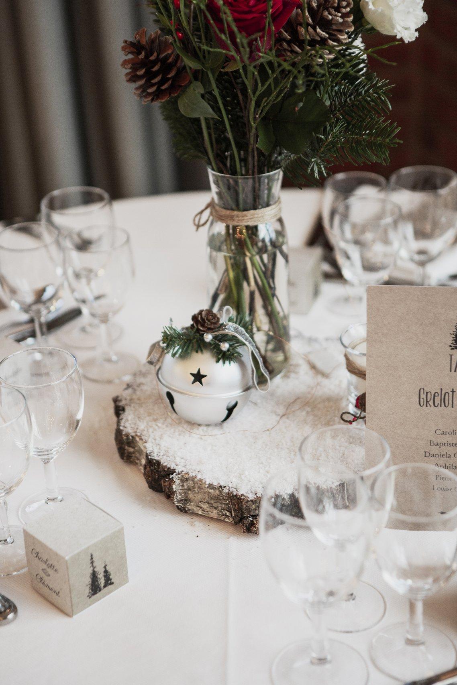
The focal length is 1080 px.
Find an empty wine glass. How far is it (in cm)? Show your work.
Position in the image: (366, 466)
Endpoints: (344, 425), (360, 629)
Apparent span = √((360 - 344)² + (629 - 425)²) = 205 px
Real span ≈ 15.1 cm
Distance from the camera = focal length · real span / apparent span = 1080 · 15.1 / 205 = 79.6 cm
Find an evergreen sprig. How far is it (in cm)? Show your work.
Position in the image: (198, 343)
Endpoints: (162, 343), (251, 335)
Apparent span = √((251 - 162)² + (343 - 335)²) = 89 px
Real span ≈ 7.5 cm
Distance from the camera = focal length · real span / apparent span = 1080 · 7.5 / 89 = 91.0 cm
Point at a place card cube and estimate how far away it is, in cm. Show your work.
Position in the image: (76, 555)
Endpoints: (69, 501), (81, 610)
Apparent span = √((81 - 69)² + (610 - 501)²) = 110 px
Real span ≈ 7.9 cm
Distance from the camera = focal length · real span / apparent span = 1080 · 7.9 / 110 = 77.6 cm
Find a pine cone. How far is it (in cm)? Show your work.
Position in the image: (154, 66)
Endpoints: (136, 31), (169, 96)
Apparent span = √((169 - 136)² + (96 - 31)²) = 73 px
Real span ≈ 5.7 cm
Distance from the camera = focal length · real span / apparent span = 1080 · 5.7 / 73 = 84.3 cm
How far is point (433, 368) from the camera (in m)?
0.82
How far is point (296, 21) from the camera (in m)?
0.83
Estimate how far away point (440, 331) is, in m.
0.81
